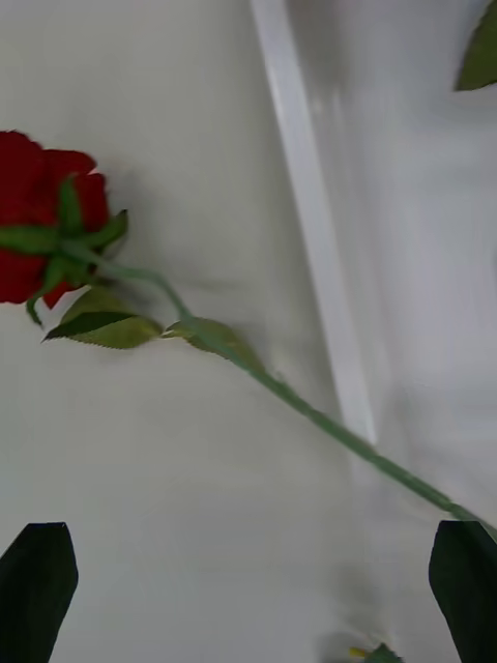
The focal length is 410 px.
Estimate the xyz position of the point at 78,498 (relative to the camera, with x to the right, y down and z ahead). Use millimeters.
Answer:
(-131, 131, 320)

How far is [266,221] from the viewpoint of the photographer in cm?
20.6

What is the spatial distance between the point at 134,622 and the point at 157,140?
361mm

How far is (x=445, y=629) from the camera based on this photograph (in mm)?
219

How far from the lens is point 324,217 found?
0.545ft

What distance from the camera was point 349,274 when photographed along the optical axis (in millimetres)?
195

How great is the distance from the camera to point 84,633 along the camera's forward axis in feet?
1.191

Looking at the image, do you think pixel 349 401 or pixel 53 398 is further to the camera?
pixel 53 398

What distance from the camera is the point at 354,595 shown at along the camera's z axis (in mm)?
237

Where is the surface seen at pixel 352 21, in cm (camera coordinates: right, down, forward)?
(4.6, -13.1, 17.0)

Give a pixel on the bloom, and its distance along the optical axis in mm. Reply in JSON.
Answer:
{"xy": [40, 227], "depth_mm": 199}

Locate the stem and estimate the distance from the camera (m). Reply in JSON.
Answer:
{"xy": [312, 409], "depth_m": 0.220}

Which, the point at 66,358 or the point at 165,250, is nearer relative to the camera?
the point at 165,250

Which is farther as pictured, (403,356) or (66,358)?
(66,358)

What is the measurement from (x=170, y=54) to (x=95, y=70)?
0.162 feet

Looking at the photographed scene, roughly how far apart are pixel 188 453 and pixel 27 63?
0.258 m

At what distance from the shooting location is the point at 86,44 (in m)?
0.223

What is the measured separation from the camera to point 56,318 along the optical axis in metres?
0.281

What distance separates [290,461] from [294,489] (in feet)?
0.059
